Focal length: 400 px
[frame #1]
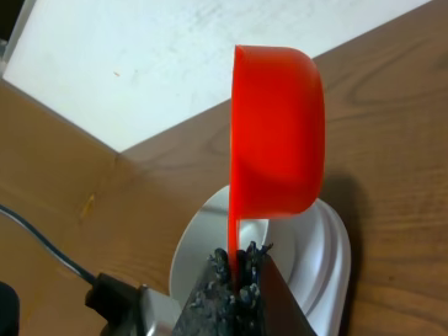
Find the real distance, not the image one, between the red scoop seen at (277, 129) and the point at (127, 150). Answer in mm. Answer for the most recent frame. about 1001 millimeters
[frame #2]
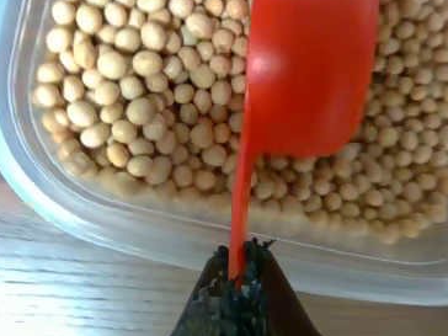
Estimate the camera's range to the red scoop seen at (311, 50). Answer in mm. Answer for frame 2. about 96 millimeters
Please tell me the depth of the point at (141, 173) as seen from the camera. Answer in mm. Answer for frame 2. about 108 millimeters
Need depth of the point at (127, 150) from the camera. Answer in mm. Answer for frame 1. about 1057 millimeters
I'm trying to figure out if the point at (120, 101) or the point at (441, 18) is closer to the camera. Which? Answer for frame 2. the point at (120, 101)
